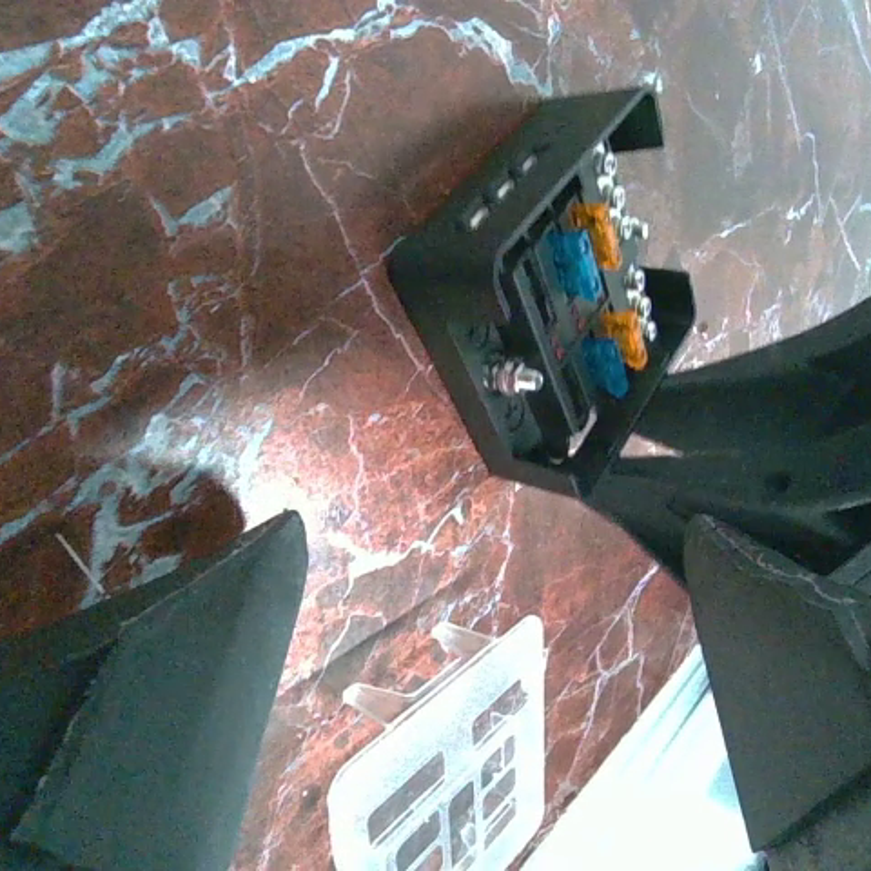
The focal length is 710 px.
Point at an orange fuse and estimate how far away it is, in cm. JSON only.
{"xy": [590, 216], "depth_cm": 18.1}
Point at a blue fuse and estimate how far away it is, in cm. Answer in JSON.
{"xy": [601, 352], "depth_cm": 20.3}
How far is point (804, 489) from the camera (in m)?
0.163
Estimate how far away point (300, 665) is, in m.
0.170
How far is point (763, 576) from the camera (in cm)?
10.7
